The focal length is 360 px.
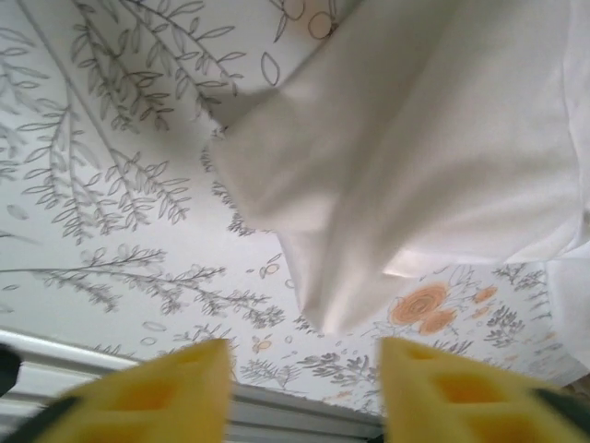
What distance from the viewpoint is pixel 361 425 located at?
1.215 ft

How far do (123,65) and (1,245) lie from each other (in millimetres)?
69

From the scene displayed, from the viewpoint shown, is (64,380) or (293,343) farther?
(293,343)

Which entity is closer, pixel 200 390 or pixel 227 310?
pixel 200 390

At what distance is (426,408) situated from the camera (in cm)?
6.0

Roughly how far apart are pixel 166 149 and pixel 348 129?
58mm

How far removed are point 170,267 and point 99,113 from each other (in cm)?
6.3

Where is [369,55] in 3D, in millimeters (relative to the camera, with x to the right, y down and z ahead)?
(21, -49, 105)

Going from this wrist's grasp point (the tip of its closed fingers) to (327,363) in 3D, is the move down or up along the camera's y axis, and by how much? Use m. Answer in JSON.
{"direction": "down", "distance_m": 0.060}

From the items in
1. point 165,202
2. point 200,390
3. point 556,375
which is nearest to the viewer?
point 200,390

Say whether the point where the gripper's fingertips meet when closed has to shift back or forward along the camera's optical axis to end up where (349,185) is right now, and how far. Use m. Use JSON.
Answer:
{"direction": "forward", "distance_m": 0.035}

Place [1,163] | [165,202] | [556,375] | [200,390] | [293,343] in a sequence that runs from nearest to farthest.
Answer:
1. [200,390]
2. [1,163]
3. [165,202]
4. [293,343]
5. [556,375]

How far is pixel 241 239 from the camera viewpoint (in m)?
0.139

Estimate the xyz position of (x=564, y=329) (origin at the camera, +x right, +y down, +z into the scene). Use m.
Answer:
(0.280, 0.113, 0.373)

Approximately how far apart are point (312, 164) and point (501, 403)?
0.086m

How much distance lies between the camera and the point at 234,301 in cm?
16.3

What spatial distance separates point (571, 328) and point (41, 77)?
47.6 centimetres

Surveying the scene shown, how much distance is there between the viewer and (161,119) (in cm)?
9.8

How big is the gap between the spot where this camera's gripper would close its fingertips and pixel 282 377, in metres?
0.156

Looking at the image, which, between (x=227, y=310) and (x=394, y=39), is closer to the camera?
(x=394, y=39)

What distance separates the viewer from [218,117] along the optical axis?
0.339ft

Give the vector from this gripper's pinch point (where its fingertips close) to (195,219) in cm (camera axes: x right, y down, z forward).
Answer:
(-3.7, -3.5, 3.1)

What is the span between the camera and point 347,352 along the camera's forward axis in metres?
0.239

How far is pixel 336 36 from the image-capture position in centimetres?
9.8

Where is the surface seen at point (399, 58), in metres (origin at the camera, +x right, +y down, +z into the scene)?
(0.031, -0.050, 0.109)

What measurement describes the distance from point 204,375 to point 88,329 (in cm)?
10.0

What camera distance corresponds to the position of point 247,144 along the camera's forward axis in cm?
11.2
